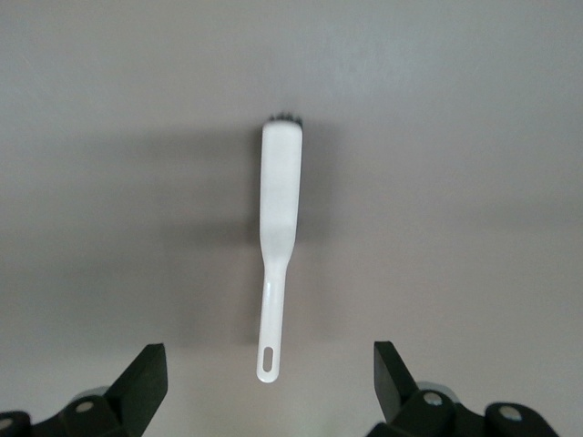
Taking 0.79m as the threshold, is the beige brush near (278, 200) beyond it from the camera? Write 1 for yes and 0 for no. 0
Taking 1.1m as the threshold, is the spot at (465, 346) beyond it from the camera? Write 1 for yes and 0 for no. 0
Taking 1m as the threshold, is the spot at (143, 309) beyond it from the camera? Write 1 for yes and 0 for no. 0
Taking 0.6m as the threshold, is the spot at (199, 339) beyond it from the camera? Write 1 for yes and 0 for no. 0
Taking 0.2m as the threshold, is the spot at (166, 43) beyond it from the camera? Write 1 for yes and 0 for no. 1
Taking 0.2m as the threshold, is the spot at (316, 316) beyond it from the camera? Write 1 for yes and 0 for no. 1
